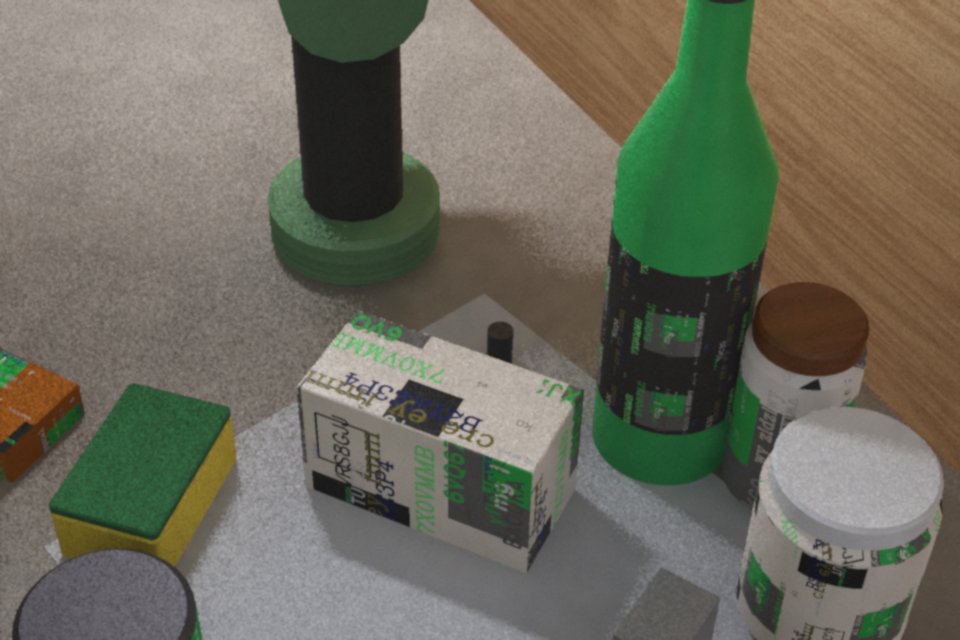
Weighing point <816, 485> against point <288, 102> for camera distance, the nearer is point <816, 485>.
The sponge at <145, 475> sits 0.788 meters from the camera.
Of the cap at <500, 341> and the jar at <840, 529>, the one with the larger depth is the cap.
The camera sees point <745, 470> at a depth of 0.810 meters.
Between point <631, 238> and point <80, 87>, the one closer to the camera is point <631, 238>.
The scene depth at point <430, 481> is 0.784 meters.
